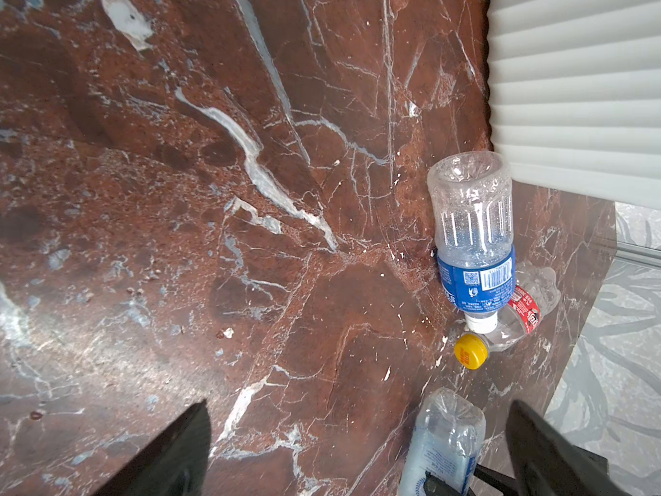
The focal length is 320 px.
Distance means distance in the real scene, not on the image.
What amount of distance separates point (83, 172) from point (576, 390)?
3.089 ft

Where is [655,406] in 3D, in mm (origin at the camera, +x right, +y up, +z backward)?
(672, -305, -617)

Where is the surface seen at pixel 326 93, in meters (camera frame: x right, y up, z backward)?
(-0.002, 0.089, -0.197)

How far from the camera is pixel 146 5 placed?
0.140 m

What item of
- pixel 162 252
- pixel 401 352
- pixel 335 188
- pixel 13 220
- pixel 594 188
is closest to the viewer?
pixel 13 220

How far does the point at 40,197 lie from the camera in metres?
0.138

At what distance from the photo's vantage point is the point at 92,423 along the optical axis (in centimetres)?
17.1

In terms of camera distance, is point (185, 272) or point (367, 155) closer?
point (185, 272)

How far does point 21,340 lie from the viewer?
147 millimetres

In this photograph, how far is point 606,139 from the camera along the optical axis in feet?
0.695

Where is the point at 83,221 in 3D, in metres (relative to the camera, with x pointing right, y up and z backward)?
(-0.106, 0.011, -0.148)

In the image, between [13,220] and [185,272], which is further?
[185,272]

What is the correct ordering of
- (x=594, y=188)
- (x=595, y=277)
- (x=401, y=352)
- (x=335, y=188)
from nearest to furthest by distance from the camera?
(x=335, y=188) < (x=594, y=188) < (x=401, y=352) < (x=595, y=277)

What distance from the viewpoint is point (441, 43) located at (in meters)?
0.239

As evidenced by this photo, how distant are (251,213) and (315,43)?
3.92 inches

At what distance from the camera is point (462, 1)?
0.792 feet

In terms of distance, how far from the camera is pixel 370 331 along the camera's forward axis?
0.274 m

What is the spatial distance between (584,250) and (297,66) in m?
0.648

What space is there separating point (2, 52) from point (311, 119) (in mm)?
128

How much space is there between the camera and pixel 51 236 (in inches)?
5.65

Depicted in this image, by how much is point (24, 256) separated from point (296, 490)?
0.784 feet

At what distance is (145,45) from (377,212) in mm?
164

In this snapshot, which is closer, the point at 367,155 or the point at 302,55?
the point at 302,55
